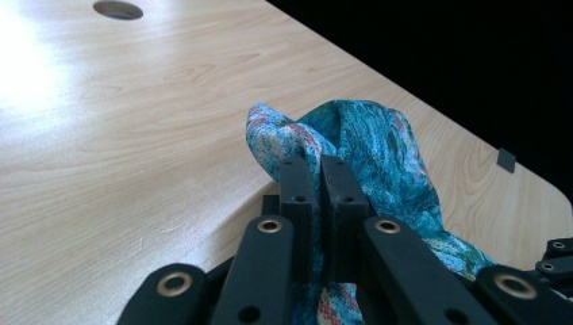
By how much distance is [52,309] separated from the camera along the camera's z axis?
131mm

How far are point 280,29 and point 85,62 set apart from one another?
271 mm

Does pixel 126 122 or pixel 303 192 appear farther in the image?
pixel 126 122

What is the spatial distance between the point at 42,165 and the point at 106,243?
6.8 centimetres

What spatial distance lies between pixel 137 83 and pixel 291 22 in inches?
11.66

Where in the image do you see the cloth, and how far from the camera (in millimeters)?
(365, 145), 138 millimeters

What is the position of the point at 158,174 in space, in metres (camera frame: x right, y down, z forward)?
(-0.086, 0.008, 0.197)

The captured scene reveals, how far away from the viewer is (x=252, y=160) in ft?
0.763

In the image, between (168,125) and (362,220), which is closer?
(362,220)

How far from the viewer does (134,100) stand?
239mm

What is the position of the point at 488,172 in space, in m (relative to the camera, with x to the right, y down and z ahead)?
(0.229, 0.011, 0.329)

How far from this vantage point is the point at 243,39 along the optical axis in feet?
1.227

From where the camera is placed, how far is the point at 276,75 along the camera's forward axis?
0.336 m

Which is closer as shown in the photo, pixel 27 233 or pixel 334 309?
pixel 334 309

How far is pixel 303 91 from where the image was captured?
0.330 meters

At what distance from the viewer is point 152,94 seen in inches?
9.86

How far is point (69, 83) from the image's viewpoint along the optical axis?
0.230 meters

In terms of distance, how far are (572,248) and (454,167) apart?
0.148 metres
